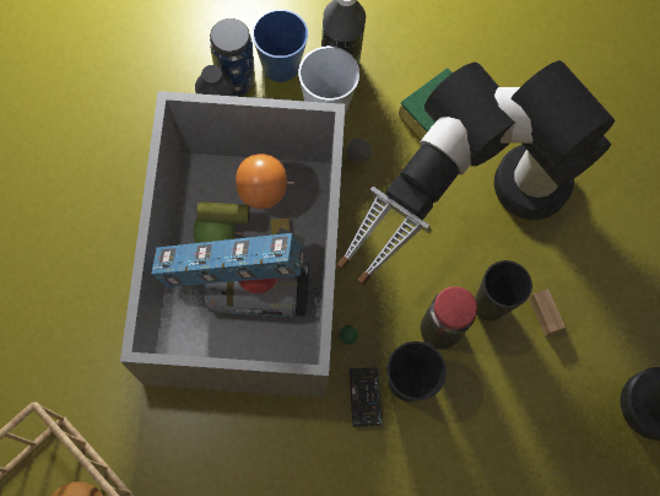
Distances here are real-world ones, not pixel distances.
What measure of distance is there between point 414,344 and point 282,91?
1.576 feet

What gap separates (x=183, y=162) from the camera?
1.31 meters

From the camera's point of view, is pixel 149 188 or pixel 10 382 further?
pixel 10 382

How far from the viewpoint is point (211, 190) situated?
1.30 meters

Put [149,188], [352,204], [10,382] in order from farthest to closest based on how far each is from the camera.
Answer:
1. [352,204]
2. [10,382]
3. [149,188]

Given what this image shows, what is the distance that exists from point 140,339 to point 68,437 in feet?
0.50

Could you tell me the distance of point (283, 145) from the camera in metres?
1.27

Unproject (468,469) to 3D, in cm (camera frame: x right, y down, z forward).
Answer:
(19.4, 31.1, 117.9)

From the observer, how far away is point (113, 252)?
1.26 metres

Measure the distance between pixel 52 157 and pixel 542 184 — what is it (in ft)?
2.46

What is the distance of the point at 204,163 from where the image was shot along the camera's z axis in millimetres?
1313

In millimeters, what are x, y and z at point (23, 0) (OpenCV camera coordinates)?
(-511, -412, 1400)

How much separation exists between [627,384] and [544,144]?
408mm

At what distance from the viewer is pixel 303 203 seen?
1.30 m

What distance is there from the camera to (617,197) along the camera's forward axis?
4.350ft

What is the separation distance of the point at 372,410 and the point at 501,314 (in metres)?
0.23

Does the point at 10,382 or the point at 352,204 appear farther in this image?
the point at 352,204

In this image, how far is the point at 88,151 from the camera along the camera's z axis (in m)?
1.31

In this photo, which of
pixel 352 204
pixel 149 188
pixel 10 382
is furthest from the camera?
pixel 352 204

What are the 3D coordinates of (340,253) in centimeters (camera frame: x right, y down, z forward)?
(1.6, 0.8, 127.7)

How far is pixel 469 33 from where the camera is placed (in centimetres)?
141.3

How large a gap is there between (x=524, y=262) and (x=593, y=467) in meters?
0.31
